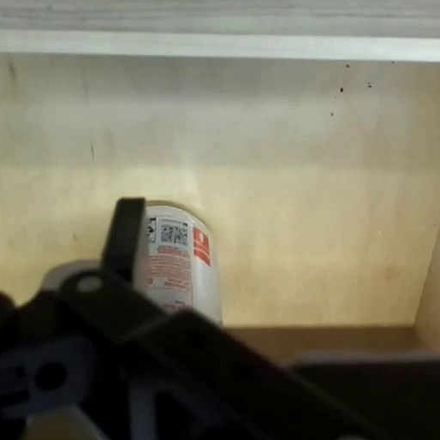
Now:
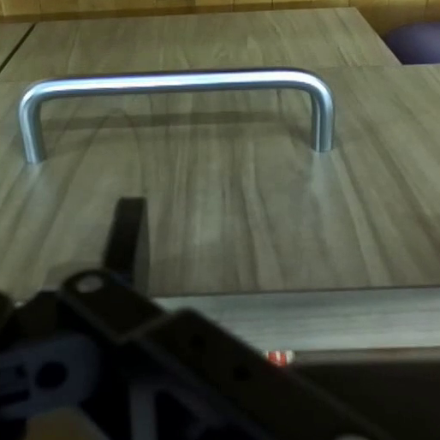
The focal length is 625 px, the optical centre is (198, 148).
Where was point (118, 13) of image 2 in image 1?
hidden
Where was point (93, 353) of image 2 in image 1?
on the gripper
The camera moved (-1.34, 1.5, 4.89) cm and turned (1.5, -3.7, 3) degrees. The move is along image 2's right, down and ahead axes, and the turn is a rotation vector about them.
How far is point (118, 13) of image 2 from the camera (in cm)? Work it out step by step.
Match in image 1: hidden, so can't triangulate
Depth ≈ 94.1 cm
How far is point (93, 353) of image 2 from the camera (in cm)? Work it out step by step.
Match in image 1: it moves with the camera, so can't triangulate
Depth ≈ 10.7 cm
